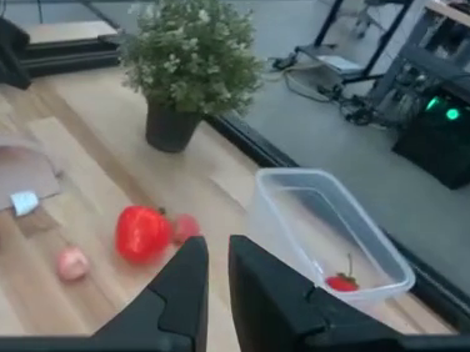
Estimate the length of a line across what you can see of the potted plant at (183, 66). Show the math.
Real size ≈ 15.2 cm
Edge pixels: (131, 86), (252, 40)
Size in the image = √((252 − 131)² + (86 − 40)²) = 129 px
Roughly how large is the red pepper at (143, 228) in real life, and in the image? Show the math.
Real size ≈ 5.6 cm
Edge pixels: (143, 206), (143, 262)
Size in the image = 262 − 206 = 56 px
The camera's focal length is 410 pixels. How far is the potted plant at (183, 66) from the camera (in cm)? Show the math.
Distance = focal length × real size ÷ size in the image = 410 × 15.2 ÷ 129 = 48.3 cm
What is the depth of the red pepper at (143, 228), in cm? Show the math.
Distance = focal length × real size ÷ size in the image = 410 × 5.6 ÷ 56 = 41.0 cm
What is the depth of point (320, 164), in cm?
244.7
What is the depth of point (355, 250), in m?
0.47
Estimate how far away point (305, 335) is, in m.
0.06
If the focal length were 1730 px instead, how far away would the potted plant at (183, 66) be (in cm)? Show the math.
Distance = focal length × real size ÷ size in the image = 1730 × 15.2 ÷ 129 = 203.8 cm
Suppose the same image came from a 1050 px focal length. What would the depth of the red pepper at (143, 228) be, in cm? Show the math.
Distance = focal length × real size ÷ size in the image = 1050 × 5.6 ÷ 56 = 105.0 cm
